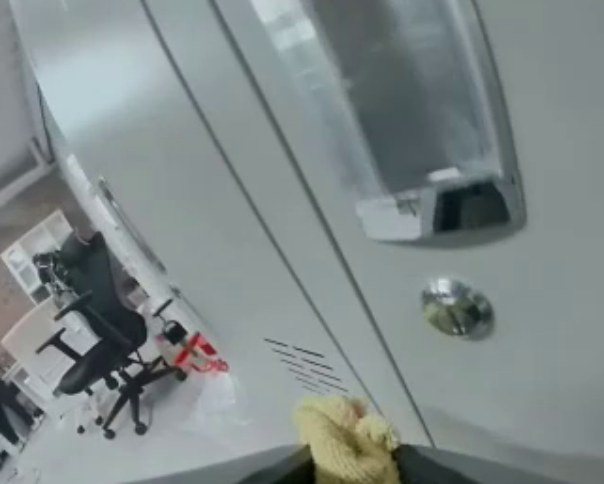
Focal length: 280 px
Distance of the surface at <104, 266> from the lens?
165.0 centimeters

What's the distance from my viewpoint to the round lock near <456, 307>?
7.3 centimeters

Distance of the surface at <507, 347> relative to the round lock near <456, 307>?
2.1 centimeters

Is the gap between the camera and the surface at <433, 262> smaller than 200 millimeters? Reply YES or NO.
YES

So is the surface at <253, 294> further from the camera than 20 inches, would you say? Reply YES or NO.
NO

